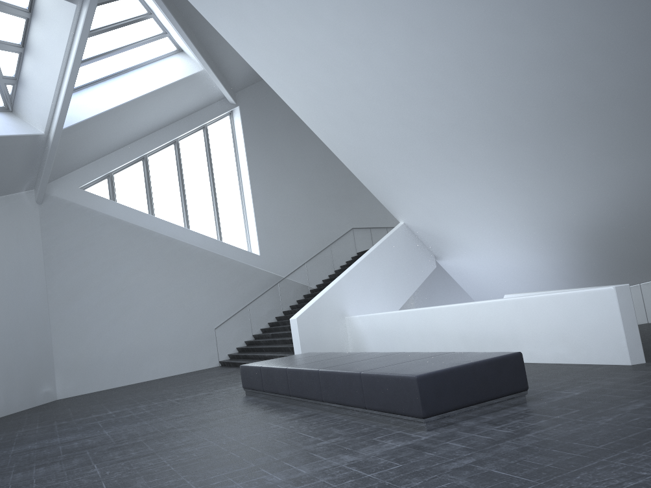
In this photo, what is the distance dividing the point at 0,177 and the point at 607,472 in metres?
14.9

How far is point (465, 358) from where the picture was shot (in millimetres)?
6651

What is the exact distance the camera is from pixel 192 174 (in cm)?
2094

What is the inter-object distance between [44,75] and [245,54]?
4.96m

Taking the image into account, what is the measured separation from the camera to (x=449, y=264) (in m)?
19.4

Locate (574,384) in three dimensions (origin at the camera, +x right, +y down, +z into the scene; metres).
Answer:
(3.07, 1.73, 7.10)

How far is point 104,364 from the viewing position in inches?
668

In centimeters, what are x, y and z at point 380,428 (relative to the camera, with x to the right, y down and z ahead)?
(60, 202, 632)

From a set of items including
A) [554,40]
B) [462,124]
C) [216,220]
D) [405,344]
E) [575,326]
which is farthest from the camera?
[216,220]

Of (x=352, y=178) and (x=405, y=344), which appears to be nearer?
(x=405, y=344)

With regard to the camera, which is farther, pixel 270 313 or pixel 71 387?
pixel 270 313

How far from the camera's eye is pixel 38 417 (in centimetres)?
1230

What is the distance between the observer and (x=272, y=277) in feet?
71.2

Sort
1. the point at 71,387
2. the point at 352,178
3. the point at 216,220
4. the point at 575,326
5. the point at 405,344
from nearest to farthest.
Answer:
the point at 575,326 → the point at 405,344 → the point at 71,387 → the point at 216,220 → the point at 352,178

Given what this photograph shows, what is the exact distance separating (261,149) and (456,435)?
18284mm

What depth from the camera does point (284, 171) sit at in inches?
911

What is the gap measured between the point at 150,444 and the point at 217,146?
1594 centimetres

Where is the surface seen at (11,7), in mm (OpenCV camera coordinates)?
(-6845, -5167, 12535)

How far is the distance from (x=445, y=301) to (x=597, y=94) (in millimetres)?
17256

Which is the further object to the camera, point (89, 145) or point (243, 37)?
point (89, 145)

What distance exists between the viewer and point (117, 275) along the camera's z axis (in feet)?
58.1

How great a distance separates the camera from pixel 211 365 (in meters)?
19.3

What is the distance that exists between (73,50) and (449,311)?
34.2ft
